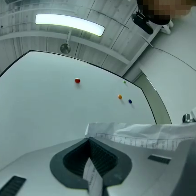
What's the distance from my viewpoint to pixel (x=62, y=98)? approx. 248 millimetres
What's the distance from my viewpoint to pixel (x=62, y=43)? approx. 1121 millimetres
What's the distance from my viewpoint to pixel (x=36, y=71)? approx. 261 millimetres
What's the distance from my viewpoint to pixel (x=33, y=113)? approx. 164 millimetres
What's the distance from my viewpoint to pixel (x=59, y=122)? approx. 192 millimetres
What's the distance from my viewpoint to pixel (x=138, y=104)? approx. 515 millimetres
